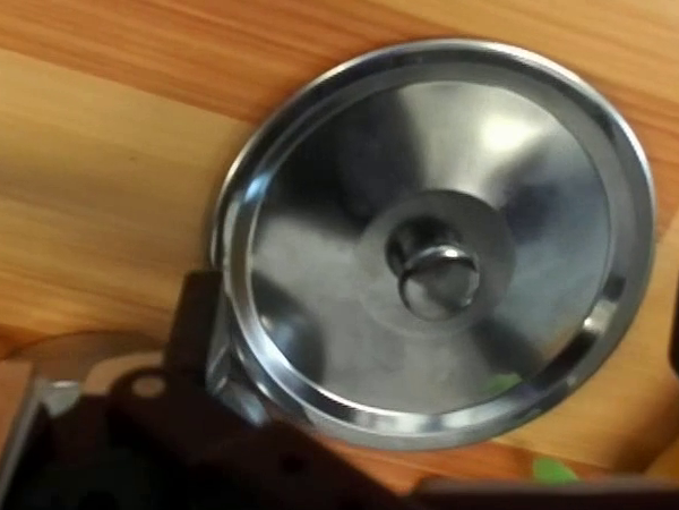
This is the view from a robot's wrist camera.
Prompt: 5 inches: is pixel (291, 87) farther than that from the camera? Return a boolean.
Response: true

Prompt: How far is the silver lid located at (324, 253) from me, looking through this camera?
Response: Roughly 18.0 centimetres.

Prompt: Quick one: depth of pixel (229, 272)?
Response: Pixel (229, 272) sits about 17.9 centimetres away.

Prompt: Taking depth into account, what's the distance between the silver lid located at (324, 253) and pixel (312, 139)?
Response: About 2.6 centimetres.

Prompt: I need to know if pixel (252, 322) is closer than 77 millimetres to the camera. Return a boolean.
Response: false

